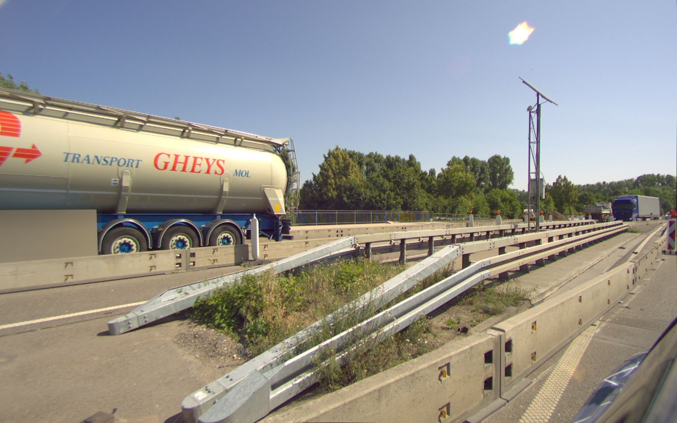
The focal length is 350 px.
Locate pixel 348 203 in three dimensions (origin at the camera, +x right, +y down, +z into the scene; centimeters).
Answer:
(175, -39, 4176)

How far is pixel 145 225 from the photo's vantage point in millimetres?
9215

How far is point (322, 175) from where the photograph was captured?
157 ft

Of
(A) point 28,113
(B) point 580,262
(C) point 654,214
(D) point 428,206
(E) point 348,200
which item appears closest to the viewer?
(A) point 28,113

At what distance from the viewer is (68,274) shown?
6.72m

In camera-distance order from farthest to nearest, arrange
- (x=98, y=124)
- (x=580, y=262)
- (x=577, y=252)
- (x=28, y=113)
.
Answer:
(x=577, y=252) > (x=580, y=262) > (x=98, y=124) > (x=28, y=113)

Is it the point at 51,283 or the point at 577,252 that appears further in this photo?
the point at 577,252

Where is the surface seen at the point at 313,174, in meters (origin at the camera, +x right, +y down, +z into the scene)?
(-2.88, -4.54, 49.88)

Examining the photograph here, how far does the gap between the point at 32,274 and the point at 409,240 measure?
26.2ft

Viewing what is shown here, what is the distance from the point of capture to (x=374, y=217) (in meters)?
39.6

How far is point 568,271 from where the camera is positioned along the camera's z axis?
8000mm

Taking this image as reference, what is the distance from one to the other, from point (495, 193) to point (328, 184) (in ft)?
163

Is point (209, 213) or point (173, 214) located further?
point (209, 213)

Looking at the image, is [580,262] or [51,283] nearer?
[51,283]

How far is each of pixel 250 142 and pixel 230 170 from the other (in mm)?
1568

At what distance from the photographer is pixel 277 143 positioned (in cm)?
1216

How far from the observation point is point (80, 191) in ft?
26.1

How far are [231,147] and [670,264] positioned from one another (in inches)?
506

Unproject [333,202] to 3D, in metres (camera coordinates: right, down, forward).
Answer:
(-0.12, -0.56, 45.37)

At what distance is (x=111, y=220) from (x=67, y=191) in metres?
1.20

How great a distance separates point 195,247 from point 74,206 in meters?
2.85

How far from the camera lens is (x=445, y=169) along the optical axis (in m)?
58.0

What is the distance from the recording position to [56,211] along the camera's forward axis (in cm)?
812
